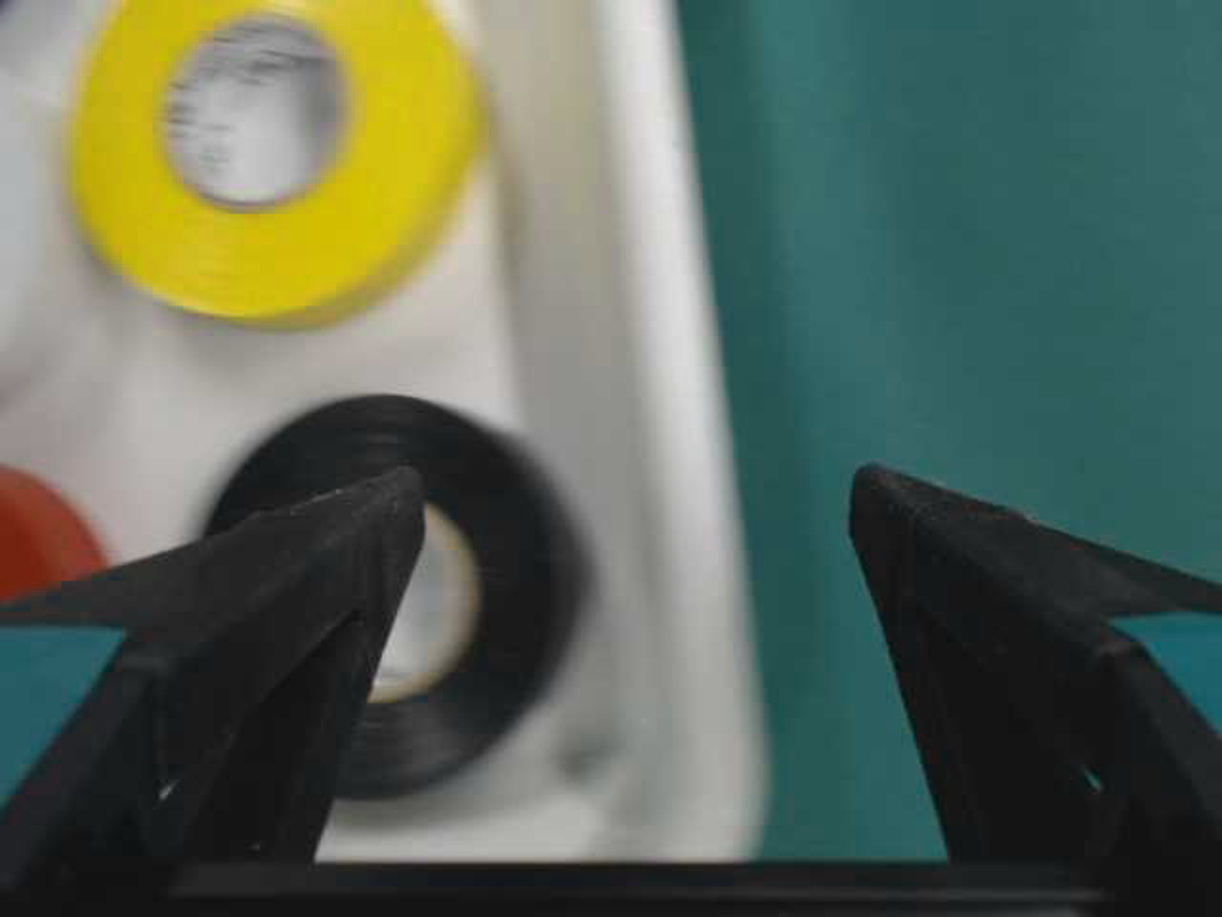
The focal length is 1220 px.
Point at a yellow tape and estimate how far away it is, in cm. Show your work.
Pixel: (302, 258)
Edge pixels: (71, 163), (468, 163)
Span in pixels = 468 - 71 = 397 px
True span: about 7.3 cm
Distance = focal length * true span / span in pixels = 1220 * 7.3 / 397 = 22.4 cm
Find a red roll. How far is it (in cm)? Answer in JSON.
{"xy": [48, 545], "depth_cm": 22.5}
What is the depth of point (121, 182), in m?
0.221
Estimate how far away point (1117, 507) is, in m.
0.207
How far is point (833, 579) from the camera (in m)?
0.215
